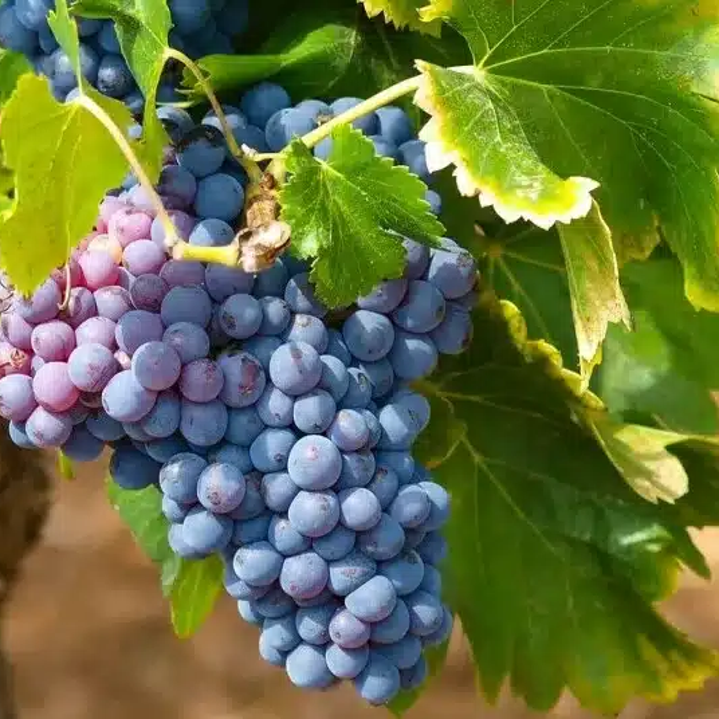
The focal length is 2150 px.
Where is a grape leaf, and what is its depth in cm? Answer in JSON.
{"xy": [564, 530], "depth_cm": 67.2}
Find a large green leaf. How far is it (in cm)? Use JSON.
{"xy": [36, 172], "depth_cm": 54.9}
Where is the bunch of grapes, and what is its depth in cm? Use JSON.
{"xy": [252, 400], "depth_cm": 56.6}
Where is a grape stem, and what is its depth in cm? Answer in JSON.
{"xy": [345, 120], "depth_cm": 57.1}
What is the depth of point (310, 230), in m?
0.558
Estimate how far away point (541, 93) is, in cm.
58.5
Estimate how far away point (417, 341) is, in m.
0.586
